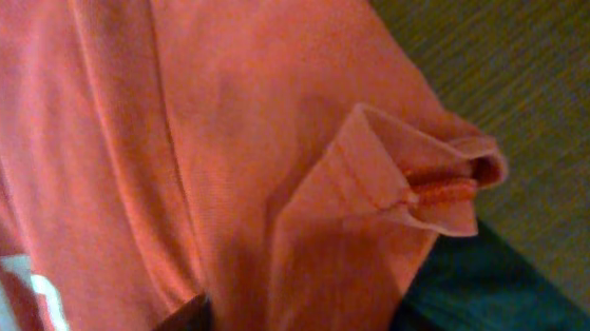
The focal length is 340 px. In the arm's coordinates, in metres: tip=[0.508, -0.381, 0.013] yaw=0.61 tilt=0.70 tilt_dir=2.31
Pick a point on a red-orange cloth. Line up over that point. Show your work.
Red-orange cloth: pixel (220, 151)
Spot straight below the gripper: (297, 314)
Gap right in the picture ≈ -0.021 m
Gap up in the picture ≈ 0.044 m
Picture right, in the arm's axes = (cos(yaw), sin(yaw)) = (cos(0.61), sin(0.61)) = (0.820, 0.573)
Picture up, in the arm's axes = (-sin(yaw), cos(yaw)) = (-0.573, 0.820)
Move = gap right × picture right + gap up × picture up = -0.021 × (0.820, 0.573) + 0.044 × (-0.573, 0.820) = (-0.042, 0.024) m
Goal = tip + move = (0.508, -0.381) + (-0.042, 0.024) = (0.466, -0.357) m
Distance to move = √((-0.042)² + 0.024²) = 0.048 m
Lined up already (within 0.02 m)? 0.048 ≥ 0.02, so no
